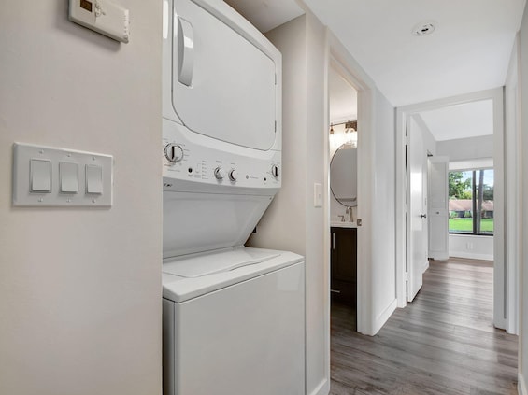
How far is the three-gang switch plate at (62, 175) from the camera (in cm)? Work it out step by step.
Opposite edges: (12, 174), (113, 175)
Real span: about 22.3 cm
Span in the image = sqrt((113 - 12)^2 + (175 - 174)^2) = 101 px
Focal length: about 270 px
Distance from the camera = focal length * real span / span in the image = 270 * 22.3 / 101 = 59.6 cm
